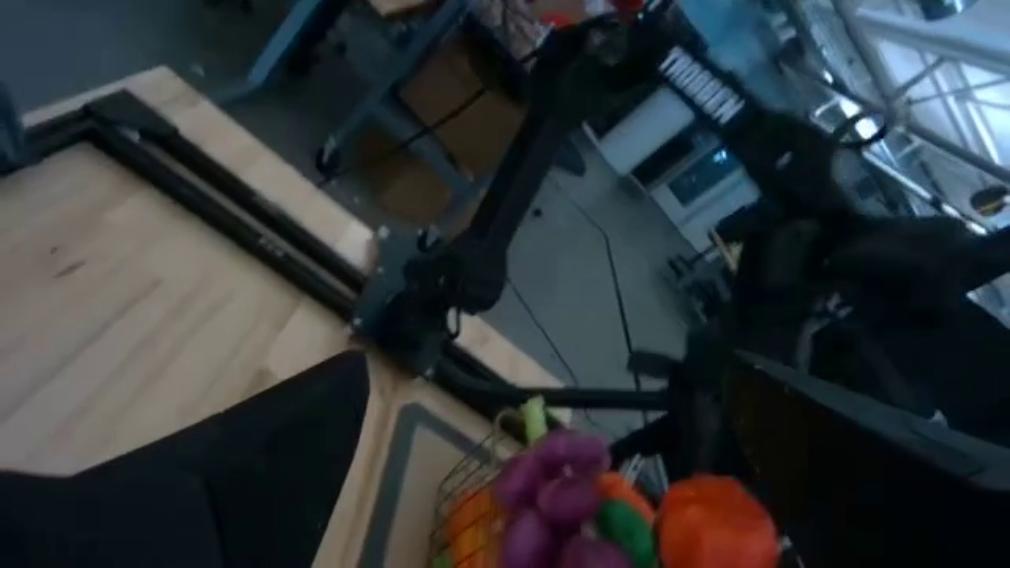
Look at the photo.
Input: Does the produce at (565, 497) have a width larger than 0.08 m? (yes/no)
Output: No
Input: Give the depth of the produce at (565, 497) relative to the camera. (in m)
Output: 0.38 m
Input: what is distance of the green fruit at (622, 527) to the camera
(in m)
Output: 0.43 m
